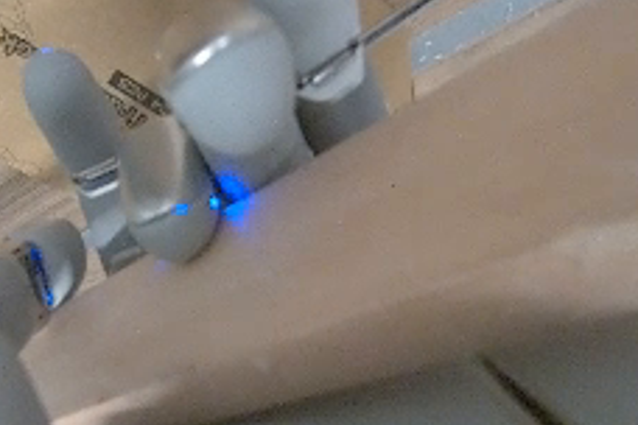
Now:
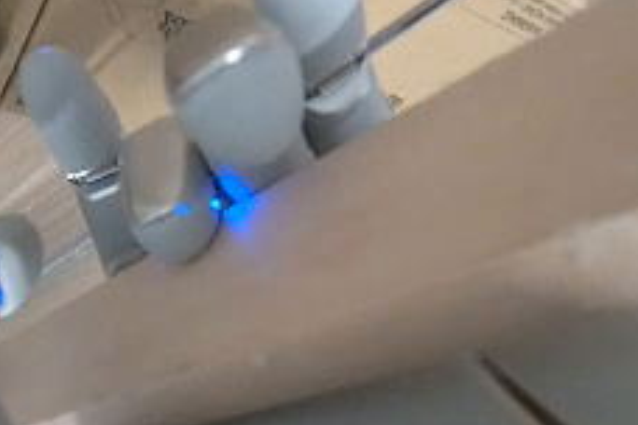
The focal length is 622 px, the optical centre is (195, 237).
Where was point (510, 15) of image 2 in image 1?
hidden
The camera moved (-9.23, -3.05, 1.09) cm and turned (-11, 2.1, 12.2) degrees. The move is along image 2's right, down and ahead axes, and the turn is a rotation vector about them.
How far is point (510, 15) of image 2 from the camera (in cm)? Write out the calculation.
In image 1: hidden, so can't triangulate
Depth ≈ 23.1 cm
